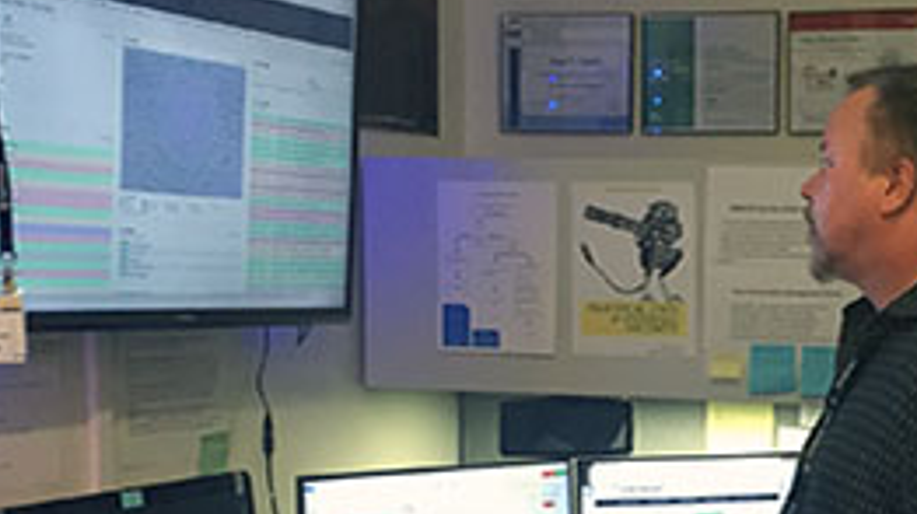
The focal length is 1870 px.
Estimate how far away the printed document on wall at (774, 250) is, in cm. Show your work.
Edge pixels: (742, 165), (742, 358)
Actual size ≈ 33.1 cm
Apparent size = 358 − 165 = 193 px
Depth = focal length × actual size / apparent size = 1870 × 33.1 / 193 = 320.7 cm
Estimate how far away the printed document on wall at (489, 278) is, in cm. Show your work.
Edge pixels: (495, 178), (495, 355)
Actual size ≈ 31.4 cm
Apparent size = 355 − 178 = 177 px
Depth = focal length × actual size / apparent size = 1870 × 31.4 / 177 = 331.7 cm
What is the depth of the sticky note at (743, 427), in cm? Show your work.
Edge pixels: (703, 427), (775, 427)
Actual size ≈ 13.2 cm
Apparent size = 775 − 703 = 72 px
Depth = focal length × actual size / apparent size = 1870 × 13.2 / 72 = 342.8 cm
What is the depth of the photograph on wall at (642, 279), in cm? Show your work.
Edge pixels: (634, 181), (634, 356)
Actual size ≈ 30.5 cm
Apparent size = 356 − 181 = 175 px
Depth = focal length × actual size / apparent size = 1870 × 30.5 / 175 = 325.9 cm
